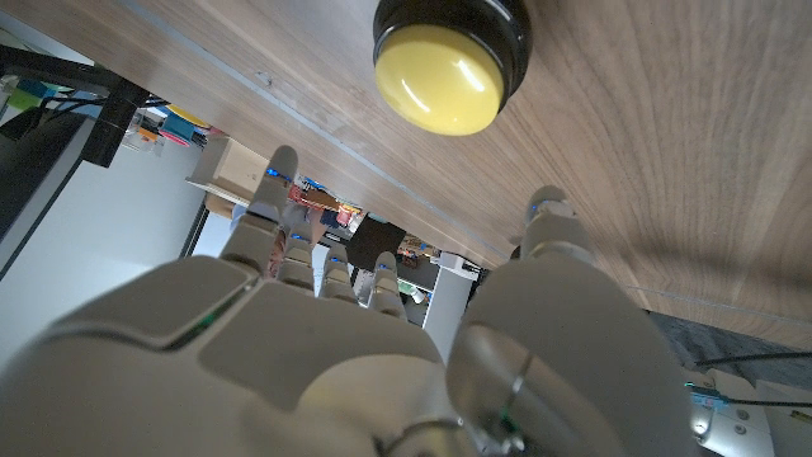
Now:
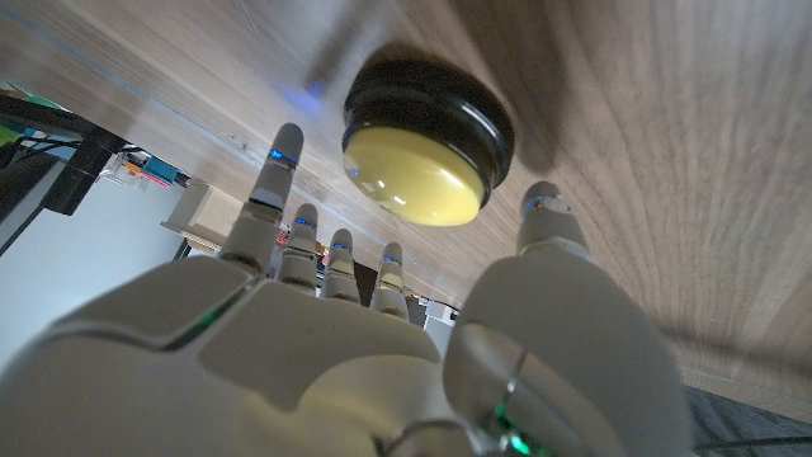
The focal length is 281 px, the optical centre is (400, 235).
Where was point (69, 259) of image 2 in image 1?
[97, 224]
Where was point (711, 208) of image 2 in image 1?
[712, 95]
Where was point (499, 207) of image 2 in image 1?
[515, 123]
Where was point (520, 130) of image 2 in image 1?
[538, 26]
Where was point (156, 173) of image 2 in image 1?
[175, 131]
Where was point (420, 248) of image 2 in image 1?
[436, 186]
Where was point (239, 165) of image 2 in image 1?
[261, 107]
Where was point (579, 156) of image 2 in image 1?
[591, 50]
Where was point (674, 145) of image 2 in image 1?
[679, 25]
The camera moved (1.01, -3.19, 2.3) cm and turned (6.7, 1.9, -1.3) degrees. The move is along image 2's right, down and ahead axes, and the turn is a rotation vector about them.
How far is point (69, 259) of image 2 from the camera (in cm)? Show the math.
Match in image 1: (97, 224)
Lens distortion: small
With the camera's turn undone = (97, 224) rotated by (-6.7, -1.9, 1.3) degrees = (76, 250)
Parallax in y = 250 - 259 = -9 px, too small to triangulate
Depth ≈ 155.1 cm
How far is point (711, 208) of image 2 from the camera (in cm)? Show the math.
Match in image 1: (712, 95)
Lens distortion: small, but non-square pixels can throw off triangulation
Depth ≈ 12.5 cm
